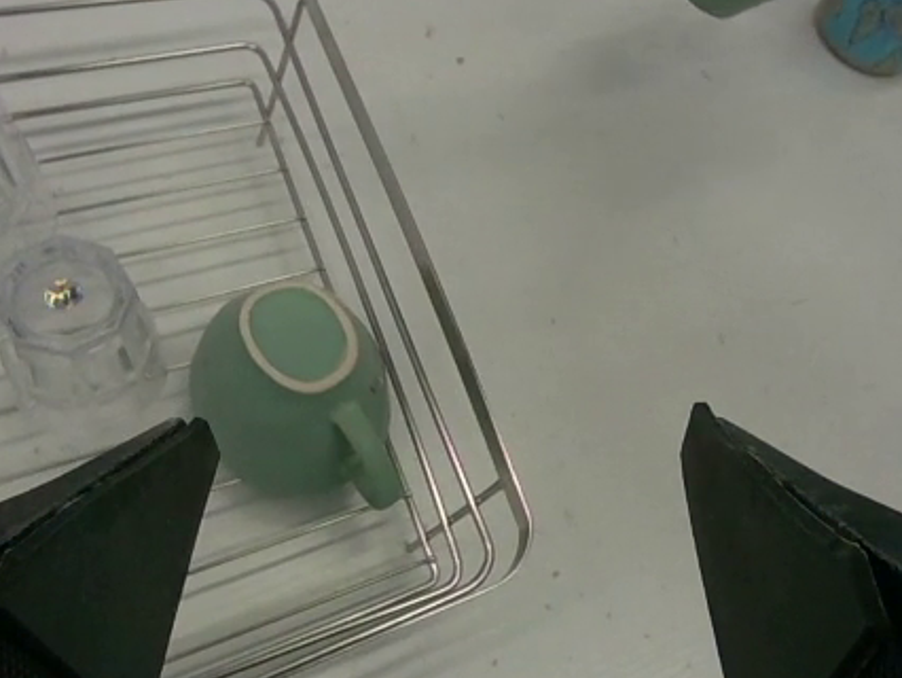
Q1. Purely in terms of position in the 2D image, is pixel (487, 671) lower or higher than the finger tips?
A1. Lower

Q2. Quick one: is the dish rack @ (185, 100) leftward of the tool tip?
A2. Yes

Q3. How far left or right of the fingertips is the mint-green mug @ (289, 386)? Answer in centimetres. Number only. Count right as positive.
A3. -6.4

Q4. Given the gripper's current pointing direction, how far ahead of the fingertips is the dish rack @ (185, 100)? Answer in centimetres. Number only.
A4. 31.7

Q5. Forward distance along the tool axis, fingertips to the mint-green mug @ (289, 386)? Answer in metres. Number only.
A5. 0.114

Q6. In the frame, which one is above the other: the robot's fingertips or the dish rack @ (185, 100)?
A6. The dish rack @ (185, 100)

